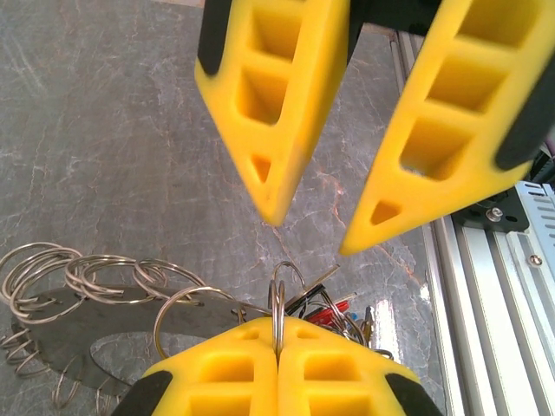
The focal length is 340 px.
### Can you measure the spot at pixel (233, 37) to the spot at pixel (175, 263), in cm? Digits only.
23

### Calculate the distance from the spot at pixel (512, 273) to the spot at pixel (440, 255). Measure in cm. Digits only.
6

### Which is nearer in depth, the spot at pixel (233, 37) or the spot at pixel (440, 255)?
spot at pixel (233, 37)

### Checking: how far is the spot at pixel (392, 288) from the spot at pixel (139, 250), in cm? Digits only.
21

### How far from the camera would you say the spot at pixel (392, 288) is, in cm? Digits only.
27

